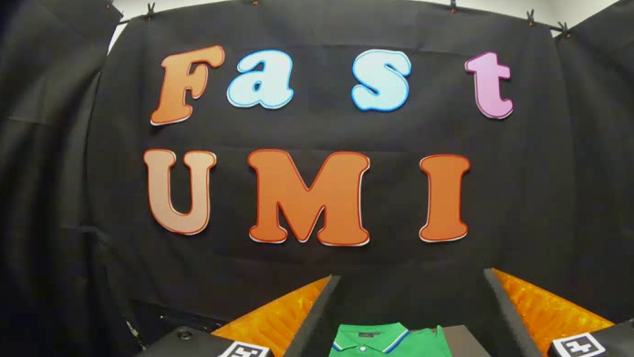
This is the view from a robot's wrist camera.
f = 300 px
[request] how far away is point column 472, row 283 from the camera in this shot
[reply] Roughly 90.4 cm.
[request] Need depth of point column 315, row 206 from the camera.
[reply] Roughly 100.7 cm.
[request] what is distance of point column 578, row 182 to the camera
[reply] Roughly 85.7 cm.
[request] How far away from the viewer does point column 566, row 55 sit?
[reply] Roughly 92.7 cm.
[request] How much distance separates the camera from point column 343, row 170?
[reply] Roughly 100.9 cm.
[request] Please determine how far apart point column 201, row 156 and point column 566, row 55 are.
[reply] Roughly 170.9 cm.
